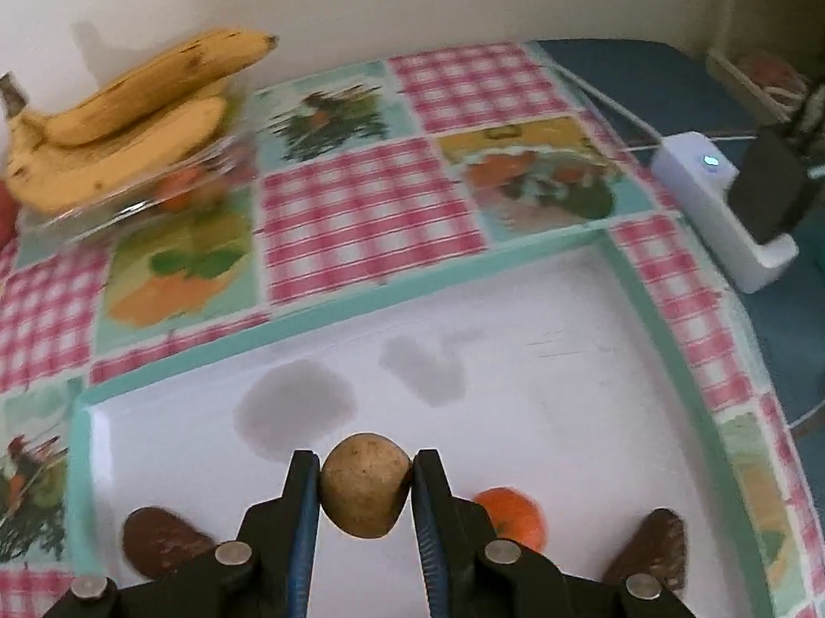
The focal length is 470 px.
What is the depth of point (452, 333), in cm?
21.9
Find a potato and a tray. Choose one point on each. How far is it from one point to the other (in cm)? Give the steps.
Potato: at (364, 496), depth ≈ 10.2 cm
Tray: at (655, 308), depth ≈ 18.0 cm
Offset in the image plane ≈ 13.9 cm
Depth offset = 18.0 - 10.2 = 7.8 cm
Total distance = √(offset in the image plane² + depth offset²) = √(13.9² + 7.8²) = 15.9 cm
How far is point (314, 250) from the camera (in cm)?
25.6
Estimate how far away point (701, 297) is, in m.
0.20
